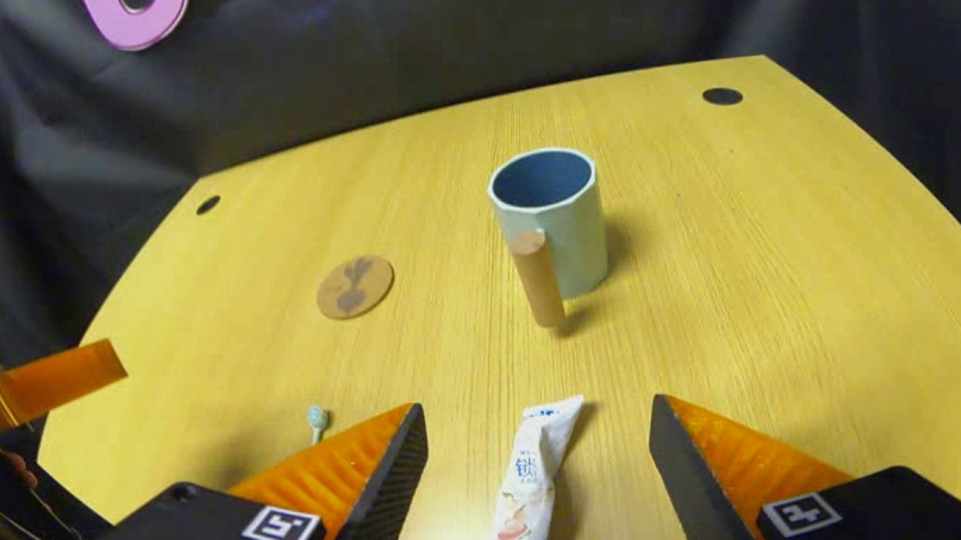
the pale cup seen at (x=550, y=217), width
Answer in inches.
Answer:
Approx. 2.7 in.
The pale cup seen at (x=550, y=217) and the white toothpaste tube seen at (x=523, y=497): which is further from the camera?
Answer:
The pale cup.
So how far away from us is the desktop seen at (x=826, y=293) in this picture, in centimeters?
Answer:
Approx. 27.7 cm.
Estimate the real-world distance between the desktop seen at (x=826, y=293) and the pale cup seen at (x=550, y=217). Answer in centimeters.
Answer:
Approx. 21.5 cm.
